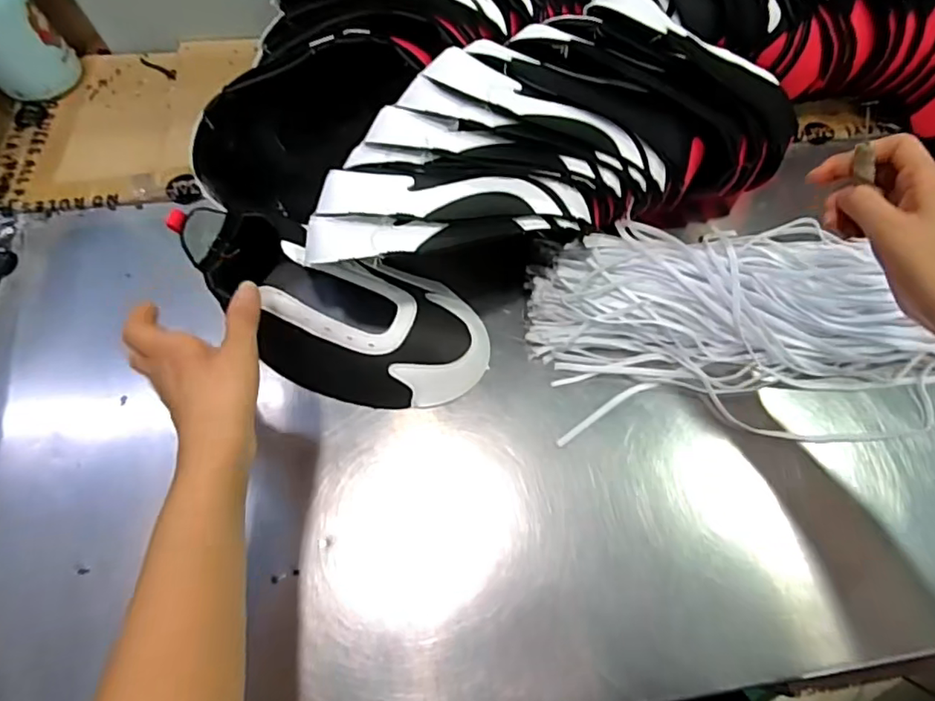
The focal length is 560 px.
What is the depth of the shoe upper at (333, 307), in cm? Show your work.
Endpoints: (165, 224), (489, 342)
Real size ≈ 29.2 cm
Apparent size = sqrt((489 - 165)^2 + (342 - 224)^2) = 345 px
Depth = focal length * real size / apparent size = 560 * 29.2 / 345 = 47.4 cm
